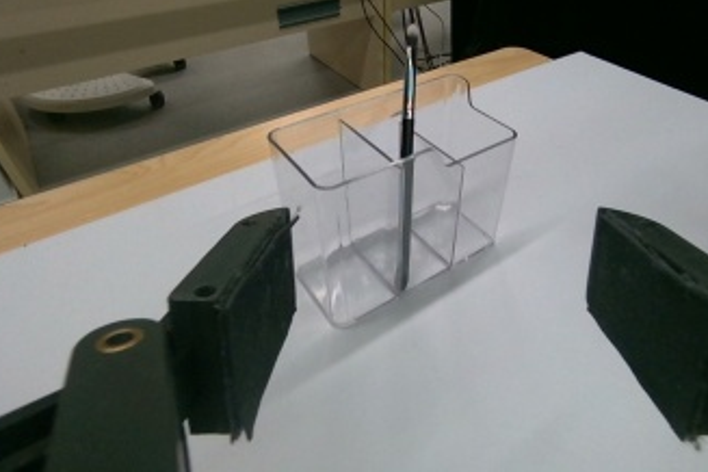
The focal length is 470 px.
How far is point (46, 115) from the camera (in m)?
1.676
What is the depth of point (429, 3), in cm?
169.1
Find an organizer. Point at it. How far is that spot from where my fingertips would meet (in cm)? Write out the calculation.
Where the fingertips would meet: pixel (435, 238), depth ≈ 11.2 cm
Organizer: pixel (366, 247), depth ≈ 24.0 cm
Ahead = object depth - fingertip depth = 24.0 - 11.2 = 12.8 cm
Right of the fingertips ≈ -2.3 cm
Down from the fingertips ≈ 1.2 cm
Total distance = √(ahead² + right² + down²) = √(12.8² + (-2.3)² + 1.2²) = 13.1 cm
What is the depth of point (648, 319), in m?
0.081
